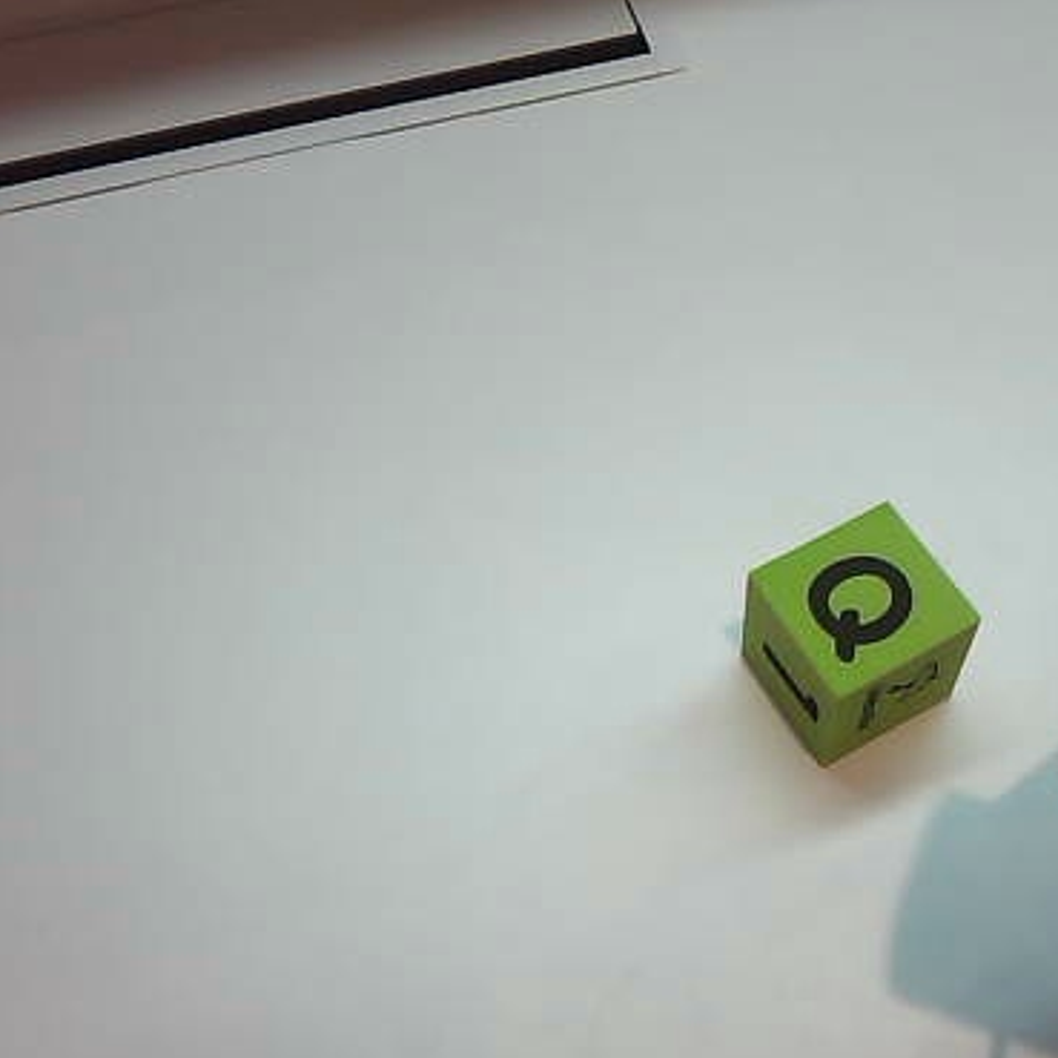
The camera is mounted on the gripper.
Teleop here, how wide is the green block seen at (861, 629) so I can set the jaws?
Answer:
about 69 millimetres
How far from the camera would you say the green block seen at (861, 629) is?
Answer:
about 388 millimetres
